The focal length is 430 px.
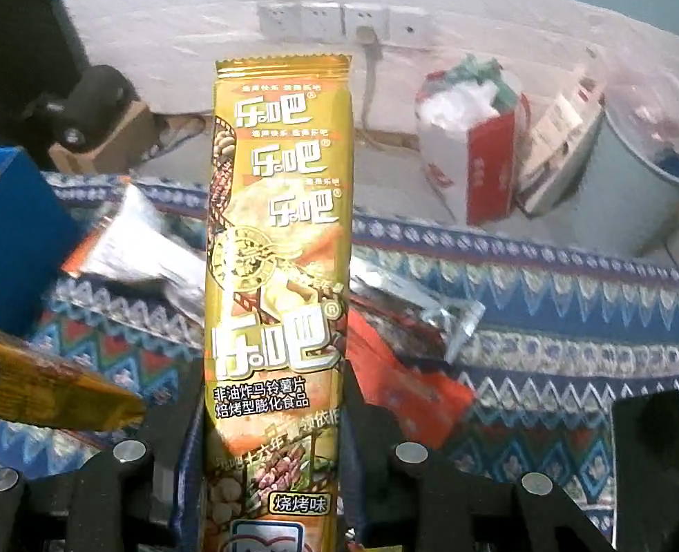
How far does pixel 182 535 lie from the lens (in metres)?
0.063

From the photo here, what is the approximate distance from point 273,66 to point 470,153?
0.590 m

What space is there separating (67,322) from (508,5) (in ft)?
2.641

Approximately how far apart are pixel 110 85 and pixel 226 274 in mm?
1013

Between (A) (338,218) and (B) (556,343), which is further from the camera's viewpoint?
(B) (556,343)

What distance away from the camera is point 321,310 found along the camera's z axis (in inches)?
3.93

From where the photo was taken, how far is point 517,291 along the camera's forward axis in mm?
308

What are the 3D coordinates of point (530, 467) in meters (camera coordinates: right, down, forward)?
(0.137, 0.131, 0.255)

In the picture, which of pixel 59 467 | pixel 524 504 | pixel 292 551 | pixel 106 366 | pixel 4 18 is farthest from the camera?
pixel 4 18

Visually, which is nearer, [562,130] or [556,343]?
[556,343]

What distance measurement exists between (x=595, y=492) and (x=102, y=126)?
1050 mm

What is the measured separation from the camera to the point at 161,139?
984 mm

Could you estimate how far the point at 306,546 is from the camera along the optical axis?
0.088m

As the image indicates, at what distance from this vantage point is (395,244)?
327 millimetres

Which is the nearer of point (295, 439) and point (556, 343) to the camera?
point (295, 439)

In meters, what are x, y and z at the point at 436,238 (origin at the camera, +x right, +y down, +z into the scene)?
(0.076, -0.029, 0.326)

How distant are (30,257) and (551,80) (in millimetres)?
880

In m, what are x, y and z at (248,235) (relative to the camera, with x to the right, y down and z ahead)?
(-0.022, -0.010, 0.103)

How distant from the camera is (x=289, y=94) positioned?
111mm

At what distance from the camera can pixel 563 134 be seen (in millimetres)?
684

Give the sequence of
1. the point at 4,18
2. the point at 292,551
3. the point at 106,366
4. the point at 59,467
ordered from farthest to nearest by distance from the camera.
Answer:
the point at 4,18, the point at 106,366, the point at 59,467, the point at 292,551

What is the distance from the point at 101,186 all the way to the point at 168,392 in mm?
228

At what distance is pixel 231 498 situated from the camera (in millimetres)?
88
